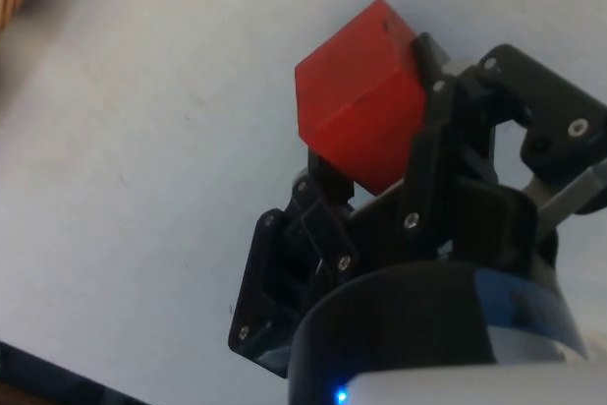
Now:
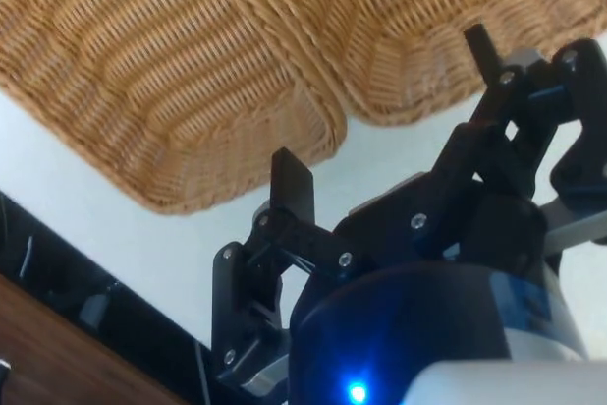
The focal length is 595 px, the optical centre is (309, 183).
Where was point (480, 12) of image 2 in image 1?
out of view
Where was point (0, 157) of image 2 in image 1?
out of view
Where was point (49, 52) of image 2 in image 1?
out of view
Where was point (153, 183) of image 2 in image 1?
out of view
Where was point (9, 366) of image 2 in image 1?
out of view
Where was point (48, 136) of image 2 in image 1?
out of view
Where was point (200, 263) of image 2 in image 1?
[22, 291]
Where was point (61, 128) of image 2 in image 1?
out of view
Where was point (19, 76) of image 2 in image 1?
out of view
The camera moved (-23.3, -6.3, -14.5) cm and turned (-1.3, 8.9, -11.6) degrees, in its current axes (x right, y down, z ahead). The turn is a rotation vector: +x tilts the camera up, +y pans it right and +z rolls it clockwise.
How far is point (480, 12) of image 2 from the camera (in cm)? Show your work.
In image 1: out of view, so can't triangulate
Depth by eye ≈ 37.8 cm
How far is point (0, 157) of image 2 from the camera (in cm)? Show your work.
In image 1: out of view, so can't triangulate
Depth by eye ≈ 55.5 cm
